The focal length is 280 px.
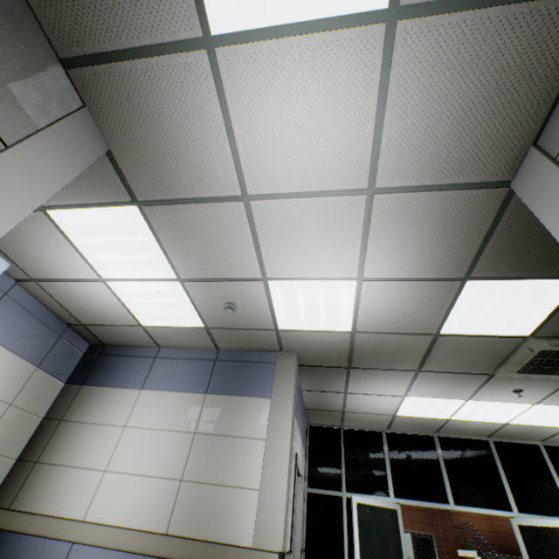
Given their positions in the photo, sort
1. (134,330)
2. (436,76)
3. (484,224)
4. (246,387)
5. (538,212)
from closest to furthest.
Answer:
(436,76)
(538,212)
(484,224)
(246,387)
(134,330)

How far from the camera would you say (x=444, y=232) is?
7.75 ft

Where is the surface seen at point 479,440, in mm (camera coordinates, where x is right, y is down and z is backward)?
(4243, 3426, -5941)

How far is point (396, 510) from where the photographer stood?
5.33 m

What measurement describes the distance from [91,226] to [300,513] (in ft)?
17.7

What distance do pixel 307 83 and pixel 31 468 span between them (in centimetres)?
521

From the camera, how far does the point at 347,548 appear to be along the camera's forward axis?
506 cm

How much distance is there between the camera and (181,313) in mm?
3725

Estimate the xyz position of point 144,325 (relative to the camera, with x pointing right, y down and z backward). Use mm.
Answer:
(-1965, 668, -4070)

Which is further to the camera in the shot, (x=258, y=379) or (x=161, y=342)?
(x=161, y=342)

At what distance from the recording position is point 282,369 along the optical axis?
13.1 ft

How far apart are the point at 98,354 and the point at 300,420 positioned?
12.0ft

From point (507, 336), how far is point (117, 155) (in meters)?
4.47

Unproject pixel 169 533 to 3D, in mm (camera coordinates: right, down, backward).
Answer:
(-1159, 2661, -2932)

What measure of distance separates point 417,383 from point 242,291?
3265mm

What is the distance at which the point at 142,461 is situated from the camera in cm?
342

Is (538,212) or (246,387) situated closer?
(538,212)

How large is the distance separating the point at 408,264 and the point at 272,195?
1440 mm

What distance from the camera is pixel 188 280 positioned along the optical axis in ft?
10.6

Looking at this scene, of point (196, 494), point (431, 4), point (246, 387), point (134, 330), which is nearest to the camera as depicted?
point (431, 4)

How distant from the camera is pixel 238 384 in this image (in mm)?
3943

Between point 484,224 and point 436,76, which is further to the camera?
point 484,224

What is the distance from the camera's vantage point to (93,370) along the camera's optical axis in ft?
14.4
